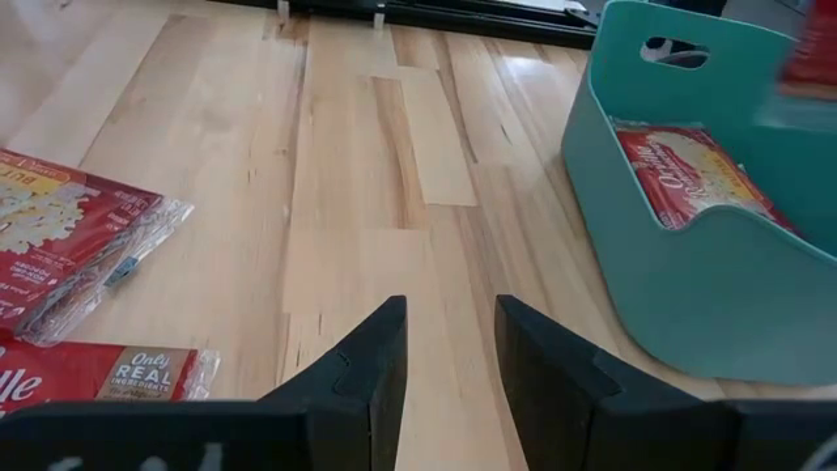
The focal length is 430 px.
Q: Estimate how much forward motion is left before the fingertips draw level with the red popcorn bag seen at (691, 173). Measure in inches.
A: about 8.3 in
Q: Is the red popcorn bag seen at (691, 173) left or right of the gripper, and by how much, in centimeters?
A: 19.0 cm to the right
